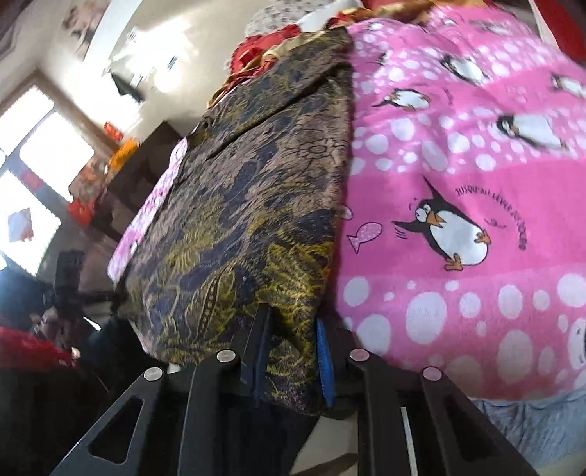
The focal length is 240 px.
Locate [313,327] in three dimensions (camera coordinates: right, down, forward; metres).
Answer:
(0.009, 0.040, 0.103)

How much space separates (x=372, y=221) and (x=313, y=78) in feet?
0.79

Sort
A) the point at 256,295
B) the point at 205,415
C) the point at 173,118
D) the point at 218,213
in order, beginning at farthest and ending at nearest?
1. the point at 173,118
2. the point at 218,213
3. the point at 256,295
4. the point at 205,415

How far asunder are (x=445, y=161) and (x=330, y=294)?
111 millimetres

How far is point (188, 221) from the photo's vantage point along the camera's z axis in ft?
0.92

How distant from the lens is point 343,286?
11.5cm

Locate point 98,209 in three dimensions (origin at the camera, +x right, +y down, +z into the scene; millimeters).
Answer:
(-1652, -265, 1543)

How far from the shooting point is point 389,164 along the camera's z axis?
0.15 metres

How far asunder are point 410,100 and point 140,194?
1.89 metres

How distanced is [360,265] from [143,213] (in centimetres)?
62.4

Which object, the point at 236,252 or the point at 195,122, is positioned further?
the point at 195,122

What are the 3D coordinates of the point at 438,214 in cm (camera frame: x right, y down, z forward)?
(7.9, -1.3, 11.3)

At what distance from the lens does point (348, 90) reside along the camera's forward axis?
0.23m

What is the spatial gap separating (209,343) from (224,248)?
0.07m

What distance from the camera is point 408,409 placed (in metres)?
0.06

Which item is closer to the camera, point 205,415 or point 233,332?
point 205,415

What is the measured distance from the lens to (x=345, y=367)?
0.241 feet

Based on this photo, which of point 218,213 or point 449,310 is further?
point 218,213

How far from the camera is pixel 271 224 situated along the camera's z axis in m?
0.15

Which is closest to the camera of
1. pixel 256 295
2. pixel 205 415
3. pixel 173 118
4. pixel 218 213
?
pixel 205 415

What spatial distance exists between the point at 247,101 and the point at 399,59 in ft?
1.03

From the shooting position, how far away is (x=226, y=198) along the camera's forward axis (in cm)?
24.1

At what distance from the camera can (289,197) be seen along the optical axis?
0.529ft
